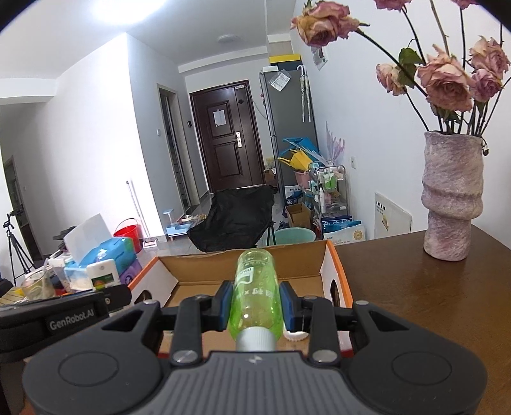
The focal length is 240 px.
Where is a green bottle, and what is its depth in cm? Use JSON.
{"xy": [256, 323], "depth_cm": 10.3}
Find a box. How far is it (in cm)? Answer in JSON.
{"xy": [299, 214], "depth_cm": 213.2}
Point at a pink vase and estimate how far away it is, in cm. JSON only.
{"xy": [453, 172], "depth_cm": 28.4}
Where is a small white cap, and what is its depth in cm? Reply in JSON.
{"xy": [252, 339], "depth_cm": 9.3}
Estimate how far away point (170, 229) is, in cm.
270.1
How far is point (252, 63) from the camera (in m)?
3.656
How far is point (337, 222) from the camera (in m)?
1.806
